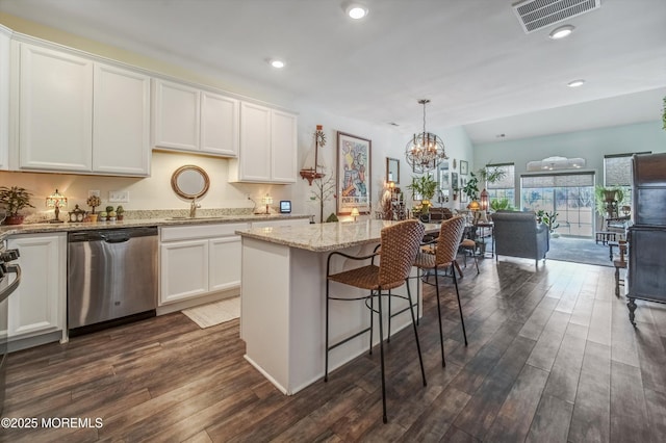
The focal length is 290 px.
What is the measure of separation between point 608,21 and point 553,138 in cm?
727

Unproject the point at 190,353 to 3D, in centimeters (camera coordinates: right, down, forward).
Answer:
(-110, 102, 225)

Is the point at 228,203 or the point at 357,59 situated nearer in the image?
the point at 357,59

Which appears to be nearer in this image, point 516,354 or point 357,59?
point 516,354

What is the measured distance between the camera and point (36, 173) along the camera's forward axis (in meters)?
2.65

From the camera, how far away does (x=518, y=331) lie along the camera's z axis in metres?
2.60

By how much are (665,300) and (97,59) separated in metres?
5.73

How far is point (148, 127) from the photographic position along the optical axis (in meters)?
3.04

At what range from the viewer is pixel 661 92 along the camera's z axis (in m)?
6.25

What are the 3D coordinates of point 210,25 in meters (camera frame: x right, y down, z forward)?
(-1.12, -1.80, 2.65)

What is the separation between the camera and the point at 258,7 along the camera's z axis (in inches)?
94.6

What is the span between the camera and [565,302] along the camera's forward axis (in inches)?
131

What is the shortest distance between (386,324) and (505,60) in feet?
10.6

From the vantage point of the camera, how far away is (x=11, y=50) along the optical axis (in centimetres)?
236

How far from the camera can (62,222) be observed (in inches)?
108

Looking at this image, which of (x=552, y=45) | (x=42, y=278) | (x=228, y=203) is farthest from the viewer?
(x=228, y=203)

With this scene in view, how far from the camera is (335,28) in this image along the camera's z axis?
2.68 metres

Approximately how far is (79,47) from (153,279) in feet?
7.81

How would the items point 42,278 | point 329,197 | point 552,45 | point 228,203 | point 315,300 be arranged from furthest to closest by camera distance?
point 329,197 > point 228,203 > point 552,45 > point 42,278 > point 315,300

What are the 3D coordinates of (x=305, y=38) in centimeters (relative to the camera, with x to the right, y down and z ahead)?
(-27, -180, 286)

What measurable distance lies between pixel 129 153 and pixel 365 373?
120 inches

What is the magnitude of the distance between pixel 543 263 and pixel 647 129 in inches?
209

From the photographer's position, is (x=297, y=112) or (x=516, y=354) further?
(x=297, y=112)
